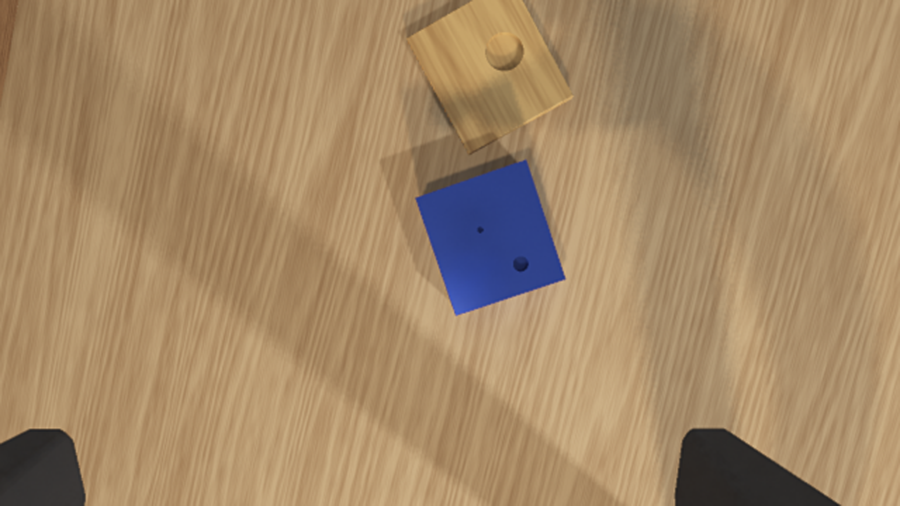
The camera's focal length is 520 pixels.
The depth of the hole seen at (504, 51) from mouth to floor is 5 millimetres.
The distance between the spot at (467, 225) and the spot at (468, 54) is 118 millimetres.
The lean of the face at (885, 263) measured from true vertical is 90°.
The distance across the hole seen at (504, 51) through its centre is 26 millimetres.
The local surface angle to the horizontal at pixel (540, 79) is 0°.
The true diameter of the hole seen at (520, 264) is 10 millimetres.
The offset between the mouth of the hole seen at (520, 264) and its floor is 13 millimetres.
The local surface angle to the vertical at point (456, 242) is 90°.
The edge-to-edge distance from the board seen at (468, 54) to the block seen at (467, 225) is 18 millimetres.
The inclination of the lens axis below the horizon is 86°.
